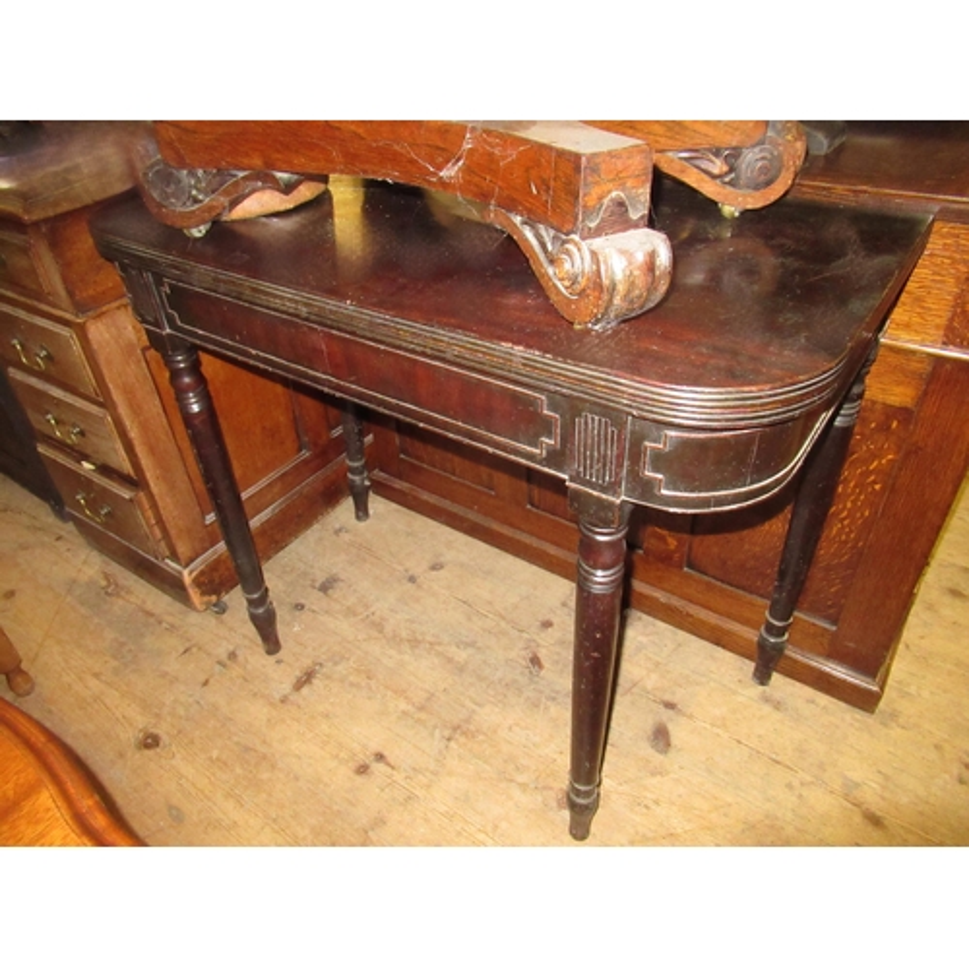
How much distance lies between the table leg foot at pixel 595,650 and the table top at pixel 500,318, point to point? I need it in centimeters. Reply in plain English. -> The table top at pixel 500,318 lies at a distance from the table leg foot at pixel 595,650 of about 45.5 cm.
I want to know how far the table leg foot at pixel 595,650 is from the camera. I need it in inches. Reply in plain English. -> The distance from the camera to the table leg foot at pixel 595,650 is 53.0 in.
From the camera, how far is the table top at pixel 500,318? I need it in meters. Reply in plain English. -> The table top at pixel 500,318 is at a depth of 1.202 m.
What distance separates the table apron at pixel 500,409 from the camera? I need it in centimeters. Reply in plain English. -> Looking through the camera, the table apron at pixel 500,409 is about 122.3 cm away.
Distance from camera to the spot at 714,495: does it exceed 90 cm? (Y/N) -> Y.
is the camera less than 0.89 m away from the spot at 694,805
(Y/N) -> N.
